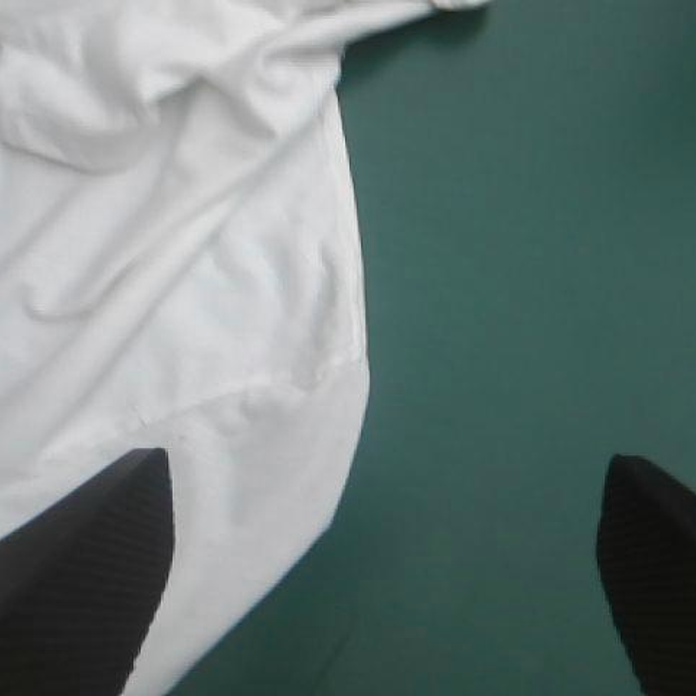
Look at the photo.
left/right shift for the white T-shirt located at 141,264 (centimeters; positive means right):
-12.0
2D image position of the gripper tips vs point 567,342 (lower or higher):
lower
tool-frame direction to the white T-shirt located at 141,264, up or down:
down
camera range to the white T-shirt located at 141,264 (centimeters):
35.4
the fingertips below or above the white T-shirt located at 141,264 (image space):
below
